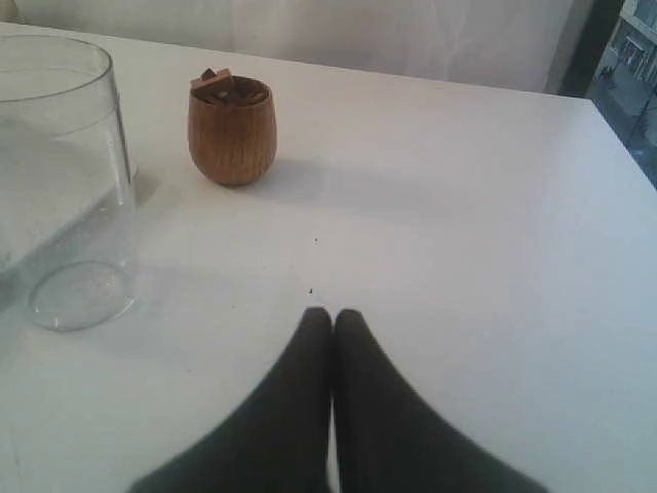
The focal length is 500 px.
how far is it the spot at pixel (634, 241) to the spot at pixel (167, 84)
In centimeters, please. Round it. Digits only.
54
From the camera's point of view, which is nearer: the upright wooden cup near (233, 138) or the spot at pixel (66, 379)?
spot at pixel (66, 379)
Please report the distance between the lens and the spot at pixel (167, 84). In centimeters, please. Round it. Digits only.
64
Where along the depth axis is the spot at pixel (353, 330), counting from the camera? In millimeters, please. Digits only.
106
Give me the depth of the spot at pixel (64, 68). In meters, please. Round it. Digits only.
0.28
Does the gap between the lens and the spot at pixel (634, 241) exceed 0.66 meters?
Nope.
